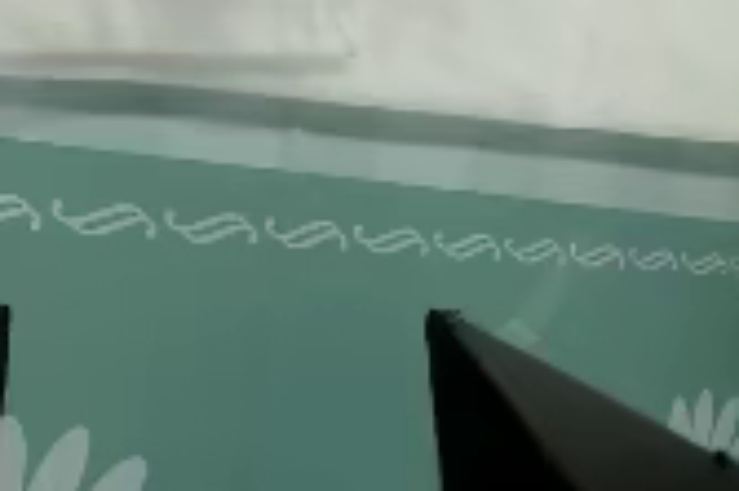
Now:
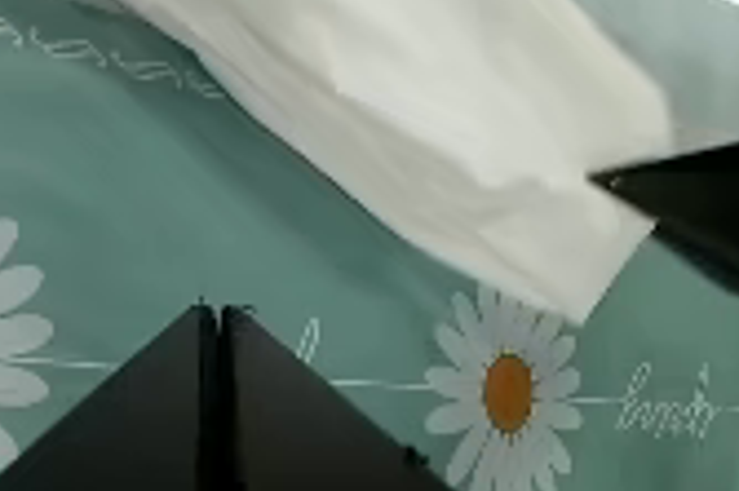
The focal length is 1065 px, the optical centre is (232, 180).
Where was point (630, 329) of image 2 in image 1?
out of view
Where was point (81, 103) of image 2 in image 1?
[228, 298]
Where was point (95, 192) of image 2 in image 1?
[240, 404]
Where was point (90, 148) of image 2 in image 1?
[237, 351]
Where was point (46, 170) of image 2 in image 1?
[184, 389]
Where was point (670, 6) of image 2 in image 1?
out of view
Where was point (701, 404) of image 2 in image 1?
out of view
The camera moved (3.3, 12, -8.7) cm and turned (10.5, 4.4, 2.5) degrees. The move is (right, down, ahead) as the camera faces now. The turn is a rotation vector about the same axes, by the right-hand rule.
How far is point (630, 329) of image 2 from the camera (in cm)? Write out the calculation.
Same point in image 1: out of view, so can't triangulate
Depth ≈ 58.6 cm
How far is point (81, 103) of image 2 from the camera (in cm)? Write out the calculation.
Same point in image 1: (228, 298)
Lens distortion: small
With the camera's turn undone = (228, 298) rotated by (-10.5, -4.4, -2.5) degrees = (154, 505)
Parallax in y = 505 - 103 = 402 px
Pixels from centre = 505 - 180 = 325 px
Depth = (focal length × move down - pixels from centre × move ahead) / parallax = (1065 × 12 - 325 × (-8.7)) / 402 = (12780 - (-2827.5)) / 402 = 15607.5 / 402 = 38.8 cm
